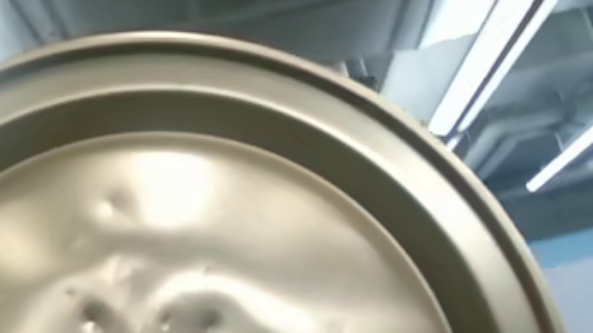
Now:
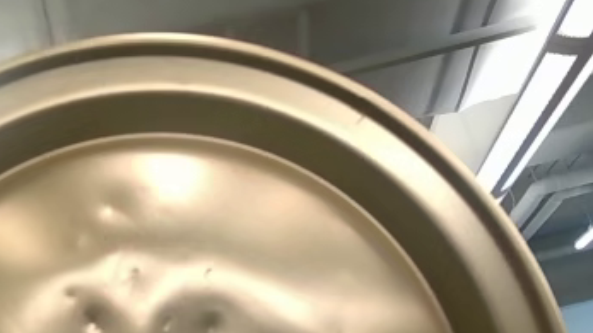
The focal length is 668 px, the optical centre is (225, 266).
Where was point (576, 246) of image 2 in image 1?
[528, 188]
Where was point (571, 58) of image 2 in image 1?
out of view
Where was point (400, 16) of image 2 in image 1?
out of view
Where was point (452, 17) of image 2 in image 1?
out of view
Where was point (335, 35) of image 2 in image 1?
out of view
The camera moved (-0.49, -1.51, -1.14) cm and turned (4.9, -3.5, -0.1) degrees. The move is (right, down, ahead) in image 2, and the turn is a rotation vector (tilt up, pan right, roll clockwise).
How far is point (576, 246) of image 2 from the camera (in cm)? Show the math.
Match in image 1: (528, 188)
Lens distortion: small
Without the rotation = (528, 188) rotated by (-4.9, 3.5, 0.1) degrees = (577, 245)
Shift in x = 577 − 576 = 1 px, too small to triangulate
Depth ≈ 440.1 cm
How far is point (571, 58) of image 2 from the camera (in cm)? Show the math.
Match in image 1: out of view, so can't triangulate
Depth ≈ 206.4 cm
